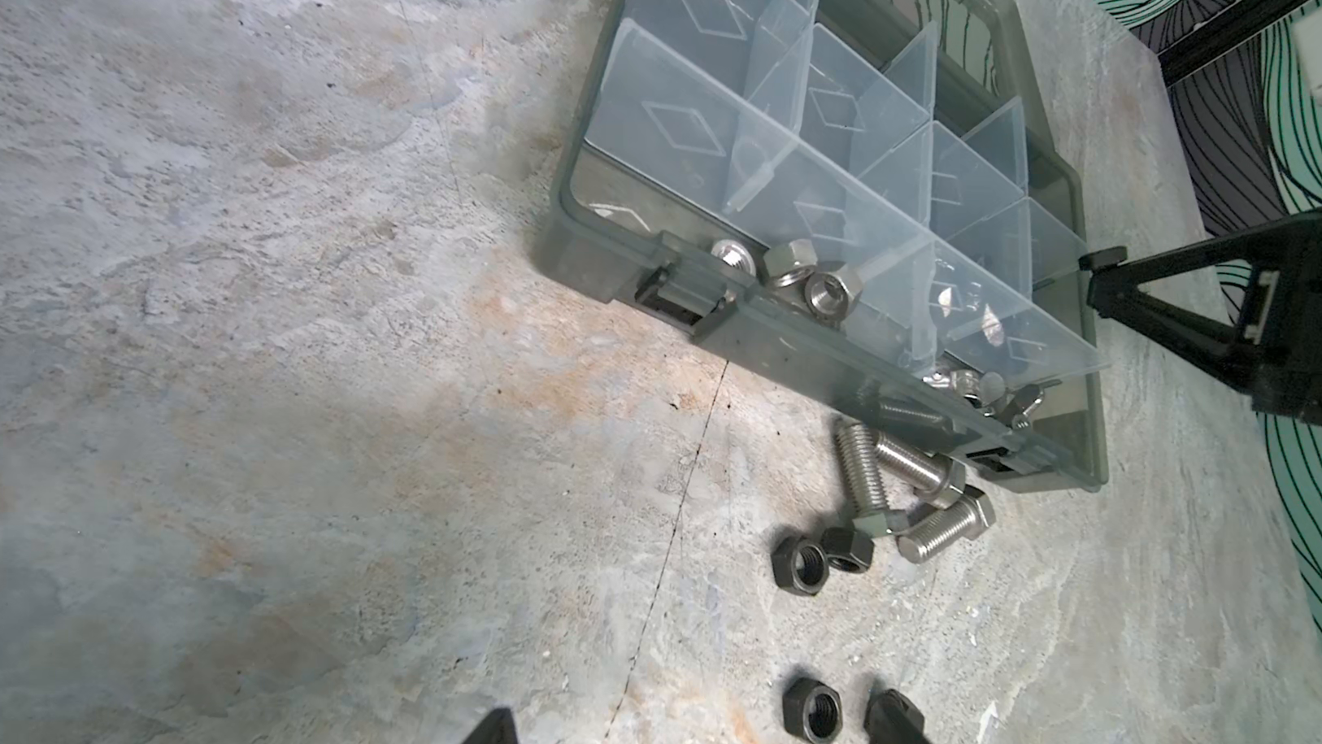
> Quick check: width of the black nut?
2.6 cm
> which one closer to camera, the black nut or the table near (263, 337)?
The table
